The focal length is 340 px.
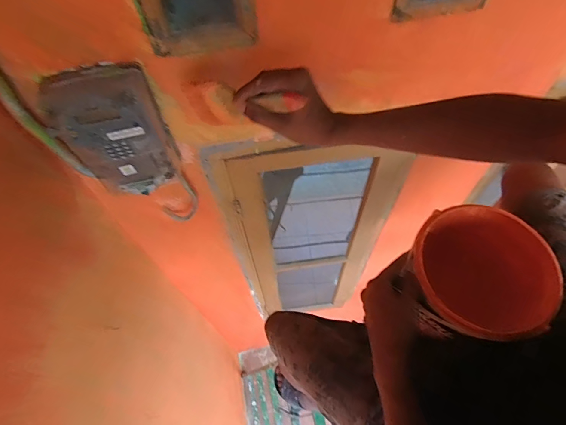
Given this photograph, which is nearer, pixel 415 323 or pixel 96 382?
pixel 415 323

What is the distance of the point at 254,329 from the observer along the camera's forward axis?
244.5 cm

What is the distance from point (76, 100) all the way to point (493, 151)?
52.3cm

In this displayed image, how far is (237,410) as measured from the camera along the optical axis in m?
1.965

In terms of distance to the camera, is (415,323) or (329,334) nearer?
(415,323)

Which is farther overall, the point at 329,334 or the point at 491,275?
the point at 329,334

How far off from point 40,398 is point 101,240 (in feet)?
1.019

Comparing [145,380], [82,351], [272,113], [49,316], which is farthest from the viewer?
[145,380]

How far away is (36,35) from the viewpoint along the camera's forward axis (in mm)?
421

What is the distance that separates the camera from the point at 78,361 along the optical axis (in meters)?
0.547

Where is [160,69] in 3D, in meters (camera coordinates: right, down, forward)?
(-0.180, -0.210, 0.495)

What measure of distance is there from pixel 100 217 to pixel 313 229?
1.190 metres

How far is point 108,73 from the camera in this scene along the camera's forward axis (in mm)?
465

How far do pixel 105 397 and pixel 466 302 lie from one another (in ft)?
2.014

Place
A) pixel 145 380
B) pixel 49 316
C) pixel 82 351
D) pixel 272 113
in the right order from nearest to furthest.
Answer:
pixel 272 113
pixel 49 316
pixel 82 351
pixel 145 380

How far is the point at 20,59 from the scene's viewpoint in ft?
1.456

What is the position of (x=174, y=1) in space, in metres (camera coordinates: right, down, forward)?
(-0.160, -0.311, 0.498)

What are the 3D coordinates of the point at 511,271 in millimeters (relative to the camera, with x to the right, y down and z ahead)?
(303, 78, 447)

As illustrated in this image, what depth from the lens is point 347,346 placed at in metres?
0.600

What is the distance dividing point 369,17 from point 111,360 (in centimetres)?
75.1

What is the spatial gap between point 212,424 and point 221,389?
21.5 cm

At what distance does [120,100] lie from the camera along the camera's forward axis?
0.442 m

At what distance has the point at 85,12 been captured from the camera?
412mm
